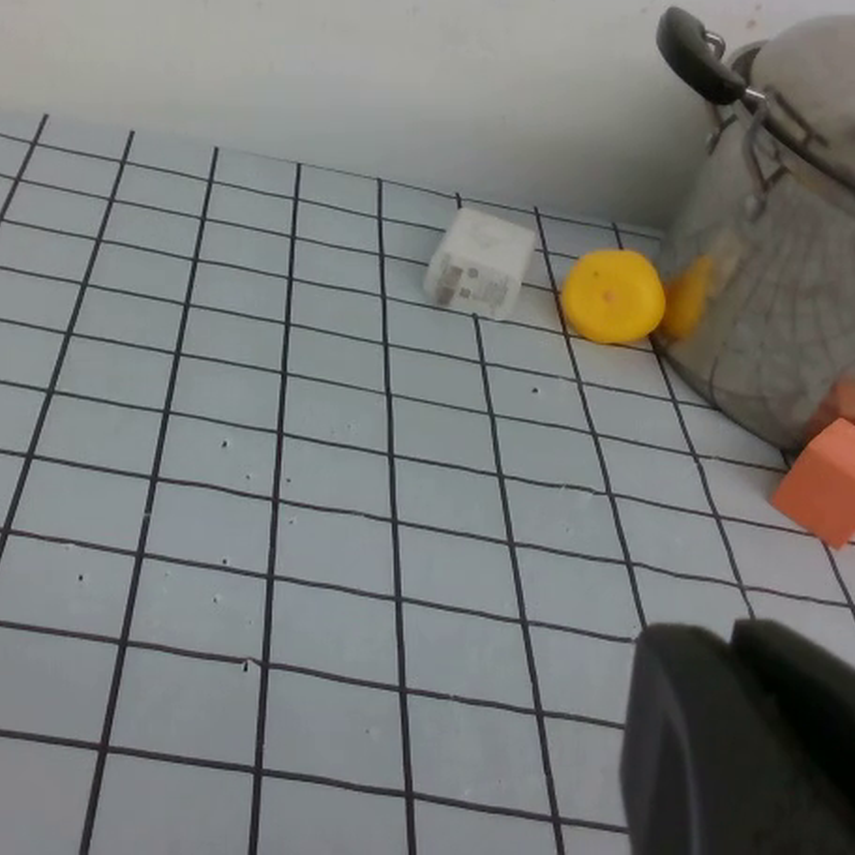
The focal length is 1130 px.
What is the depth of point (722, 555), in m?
0.462
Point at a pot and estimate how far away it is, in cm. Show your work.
Location: (769, 263)
Endpoints: (769, 42), (769, 441)
Span in pixels = 441 - 42 = 399 px
Real span ≈ 18.6 cm
Distance from the camera = focal length × real span / span in pixels = 1130 × 18.6 / 399 = 52.7 cm
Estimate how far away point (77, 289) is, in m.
0.504
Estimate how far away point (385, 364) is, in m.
0.512
